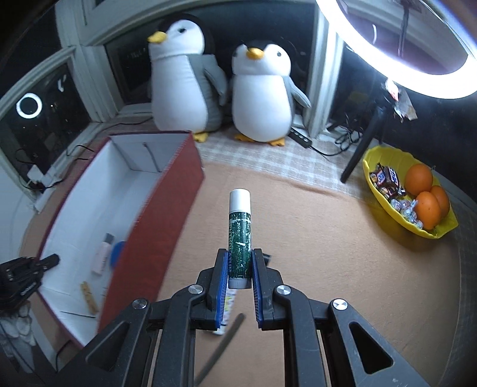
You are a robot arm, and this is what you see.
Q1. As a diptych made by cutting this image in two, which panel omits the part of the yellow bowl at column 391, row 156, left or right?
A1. left

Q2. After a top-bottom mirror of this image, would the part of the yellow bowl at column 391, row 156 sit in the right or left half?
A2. right

